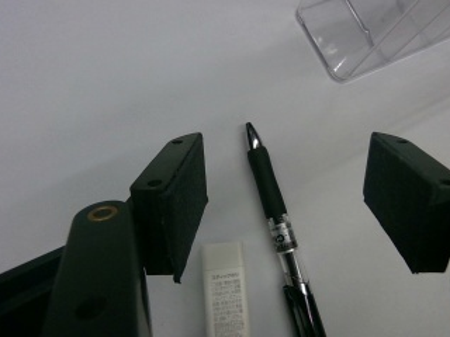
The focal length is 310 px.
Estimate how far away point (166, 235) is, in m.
0.075
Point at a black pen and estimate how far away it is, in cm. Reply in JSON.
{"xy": [274, 216], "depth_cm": 16.3}
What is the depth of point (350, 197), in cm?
18.3
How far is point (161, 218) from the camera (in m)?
0.073
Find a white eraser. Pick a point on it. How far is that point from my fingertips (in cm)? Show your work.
Where the fingertips would meet: at (292, 174), depth ≈ 11.2 cm
White eraser: at (225, 295), depth ≈ 13.9 cm
Ahead = object depth - fingertip depth = 13.9 - 11.2 = 2.7 cm
Right of the fingertips ≈ -2.8 cm
Down from the fingertips ≈ 5.6 cm
Straight-line distance = √(ahead² + right² + down²) = √(2.7² + (-2.8)² + 5.6²) = 6.8 cm
